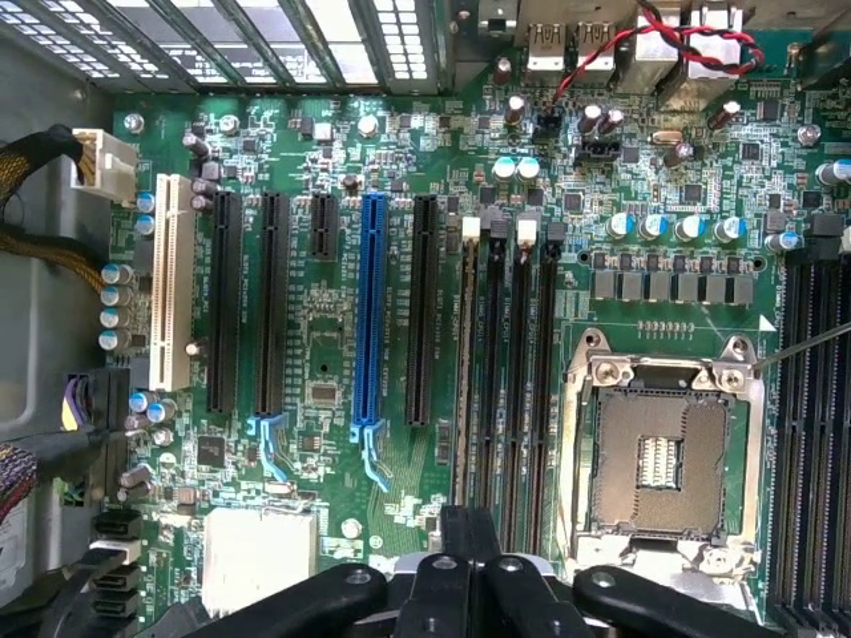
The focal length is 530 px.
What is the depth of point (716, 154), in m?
0.202
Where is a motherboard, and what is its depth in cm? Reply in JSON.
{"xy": [394, 309], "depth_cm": 21.4}
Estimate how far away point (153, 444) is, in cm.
22.3
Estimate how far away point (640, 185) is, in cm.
20.5
